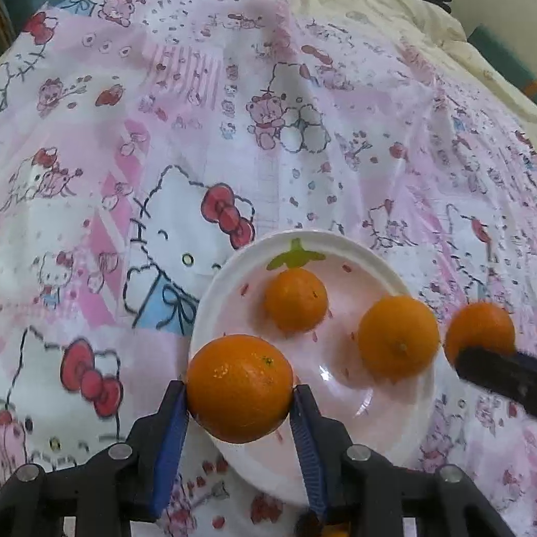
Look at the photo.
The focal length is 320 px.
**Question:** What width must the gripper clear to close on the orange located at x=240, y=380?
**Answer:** About 3.9 cm

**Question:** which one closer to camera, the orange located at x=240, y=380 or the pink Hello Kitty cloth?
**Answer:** The orange

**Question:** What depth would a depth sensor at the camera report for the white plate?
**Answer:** About 22.5 cm

